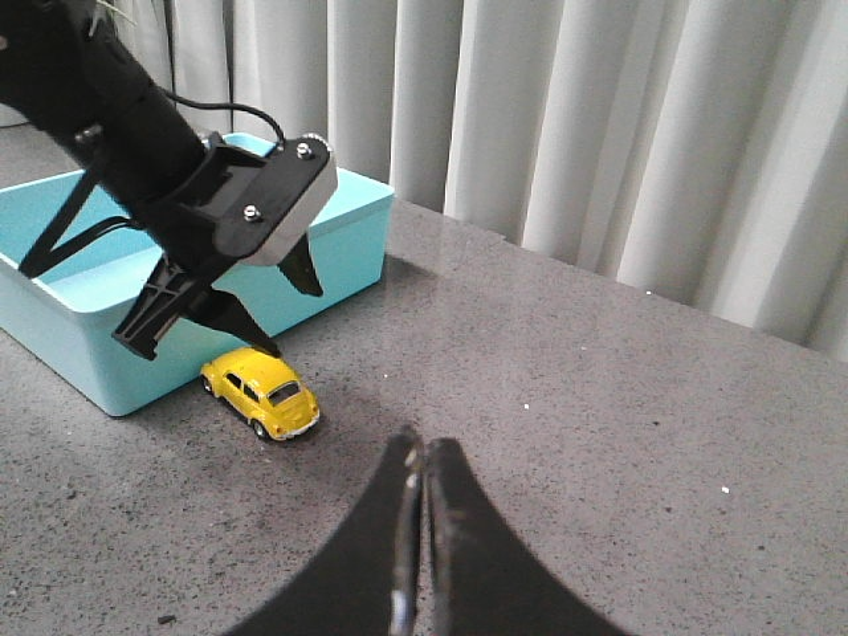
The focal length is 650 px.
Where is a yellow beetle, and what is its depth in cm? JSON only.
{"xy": [257, 383], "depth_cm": 47.4}
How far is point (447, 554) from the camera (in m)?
0.075
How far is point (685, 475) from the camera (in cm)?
47.0
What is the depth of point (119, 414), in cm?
48.1
